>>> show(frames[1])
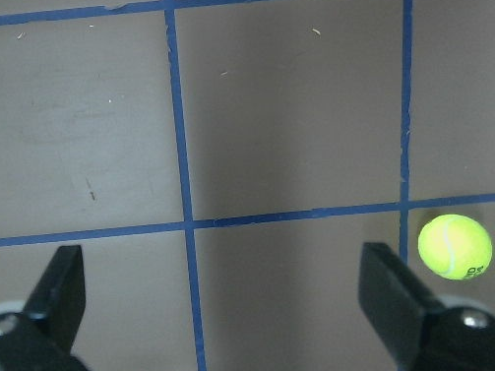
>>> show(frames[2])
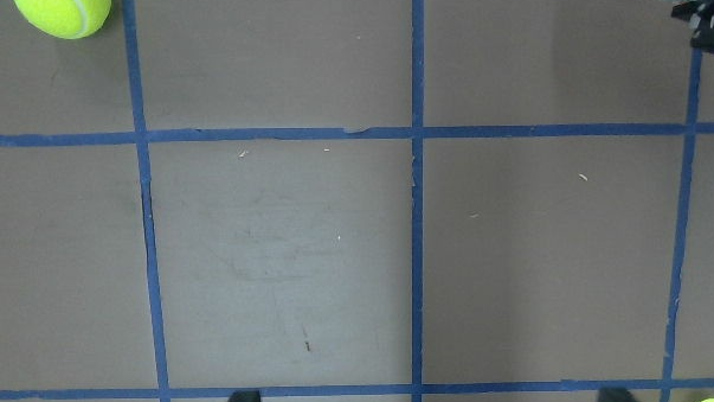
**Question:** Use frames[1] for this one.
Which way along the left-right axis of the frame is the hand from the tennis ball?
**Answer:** left

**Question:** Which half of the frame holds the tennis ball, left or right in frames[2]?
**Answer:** left

